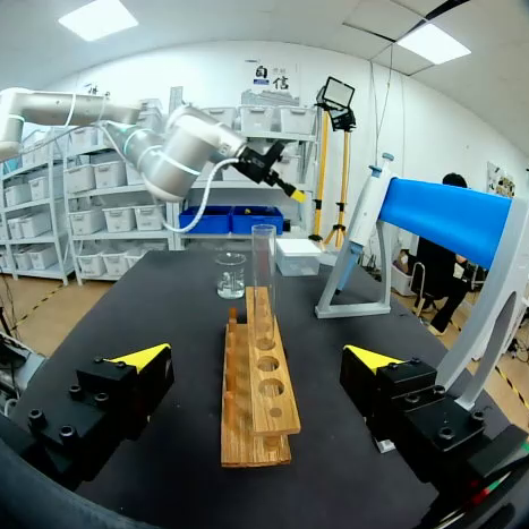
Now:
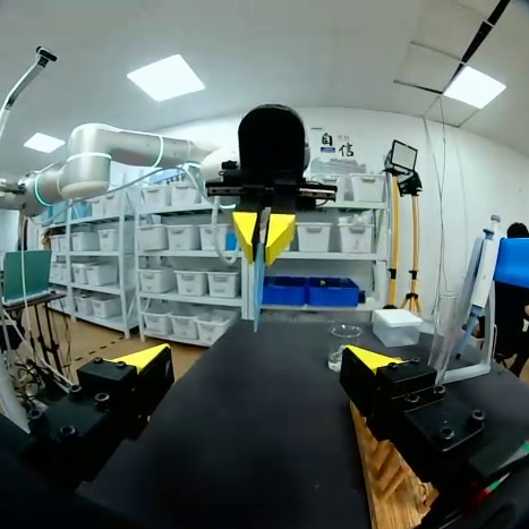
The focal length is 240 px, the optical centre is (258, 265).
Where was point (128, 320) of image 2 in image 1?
[65, 266]
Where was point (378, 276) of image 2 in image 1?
[305, 206]
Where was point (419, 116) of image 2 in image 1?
[366, 58]
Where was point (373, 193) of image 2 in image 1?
[302, 125]
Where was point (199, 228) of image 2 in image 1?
[125, 163]
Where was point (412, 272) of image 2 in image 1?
[340, 204]
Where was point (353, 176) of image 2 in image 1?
[283, 108]
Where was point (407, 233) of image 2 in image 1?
[337, 167]
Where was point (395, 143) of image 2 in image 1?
[330, 79]
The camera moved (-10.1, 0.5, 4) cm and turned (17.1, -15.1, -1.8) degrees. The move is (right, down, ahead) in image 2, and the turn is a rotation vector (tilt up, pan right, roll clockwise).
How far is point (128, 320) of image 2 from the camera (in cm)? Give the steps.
Same point in image 1: (65, 266)
Lens distortion: too large to triangulate
Estimated depth ≈ 238.6 cm
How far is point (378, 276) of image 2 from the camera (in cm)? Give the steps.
Same point in image 1: (305, 206)
Lens distortion: too large to triangulate
Estimated depth ≈ 213.7 cm
